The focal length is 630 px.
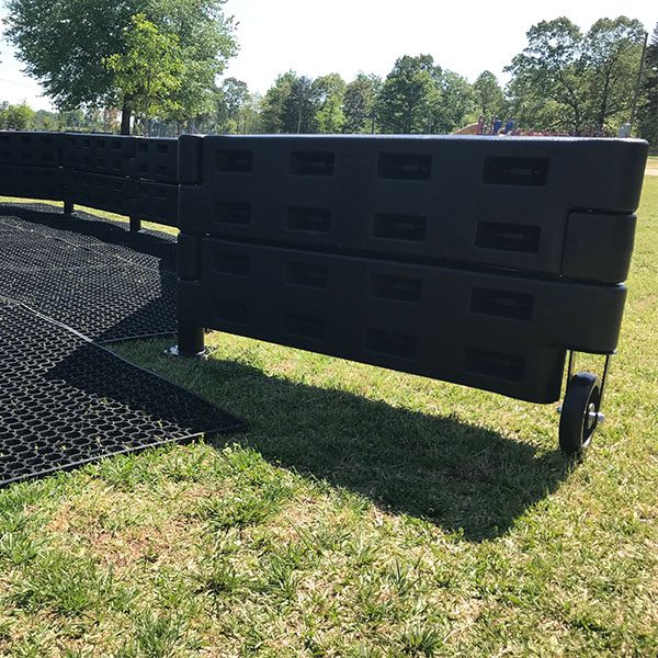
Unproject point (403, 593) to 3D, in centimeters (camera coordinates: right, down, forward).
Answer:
(25, 91, 215)

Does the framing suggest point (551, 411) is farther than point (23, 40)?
No

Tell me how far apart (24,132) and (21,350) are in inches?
349

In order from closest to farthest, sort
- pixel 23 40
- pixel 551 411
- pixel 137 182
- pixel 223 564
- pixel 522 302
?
pixel 223 564 → pixel 522 302 → pixel 551 411 → pixel 137 182 → pixel 23 40

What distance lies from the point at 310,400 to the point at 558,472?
1486mm

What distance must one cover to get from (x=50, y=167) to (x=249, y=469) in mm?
10194

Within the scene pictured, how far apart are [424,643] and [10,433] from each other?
230 cm

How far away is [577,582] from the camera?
2248mm

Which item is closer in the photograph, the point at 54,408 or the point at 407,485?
the point at 407,485

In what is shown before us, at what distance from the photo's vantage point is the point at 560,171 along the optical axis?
298 centimetres

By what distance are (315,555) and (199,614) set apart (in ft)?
1.64

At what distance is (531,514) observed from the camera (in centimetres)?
269

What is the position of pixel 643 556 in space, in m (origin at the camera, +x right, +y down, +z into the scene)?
(1.22, 0.88, 2.43)

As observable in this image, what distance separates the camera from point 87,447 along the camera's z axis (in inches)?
120

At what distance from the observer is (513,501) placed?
110 inches

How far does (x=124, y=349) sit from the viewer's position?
15.2ft

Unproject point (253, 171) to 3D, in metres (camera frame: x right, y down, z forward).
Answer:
(-0.48, -1.00, 3.99)

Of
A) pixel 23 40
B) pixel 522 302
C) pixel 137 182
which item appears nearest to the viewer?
pixel 522 302

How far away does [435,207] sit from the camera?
3346mm

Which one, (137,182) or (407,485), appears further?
(137,182)

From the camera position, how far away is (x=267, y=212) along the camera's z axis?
397 centimetres

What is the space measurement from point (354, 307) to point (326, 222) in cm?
55

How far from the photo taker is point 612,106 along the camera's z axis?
232 feet
